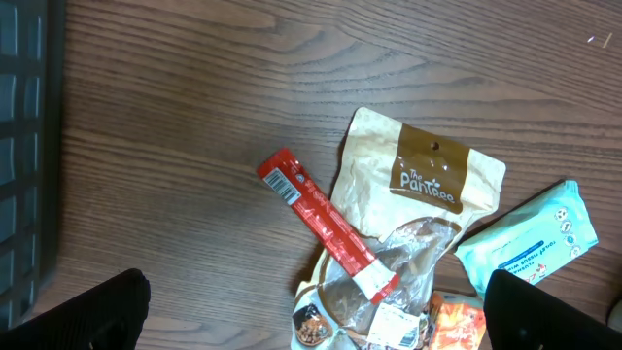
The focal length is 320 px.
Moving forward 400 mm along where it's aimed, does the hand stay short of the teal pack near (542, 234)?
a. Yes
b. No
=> b.
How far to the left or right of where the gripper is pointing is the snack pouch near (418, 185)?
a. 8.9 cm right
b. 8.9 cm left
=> a.
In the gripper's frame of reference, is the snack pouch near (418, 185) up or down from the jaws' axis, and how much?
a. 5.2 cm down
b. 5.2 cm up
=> a.
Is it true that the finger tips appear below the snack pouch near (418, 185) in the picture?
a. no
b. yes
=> b.
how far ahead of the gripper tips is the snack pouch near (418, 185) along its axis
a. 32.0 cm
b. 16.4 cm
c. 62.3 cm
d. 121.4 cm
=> b.
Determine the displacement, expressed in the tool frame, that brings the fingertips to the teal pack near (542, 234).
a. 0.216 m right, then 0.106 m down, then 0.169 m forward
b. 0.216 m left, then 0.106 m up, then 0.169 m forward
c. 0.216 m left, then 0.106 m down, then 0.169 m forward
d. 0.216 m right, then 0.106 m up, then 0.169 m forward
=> a.
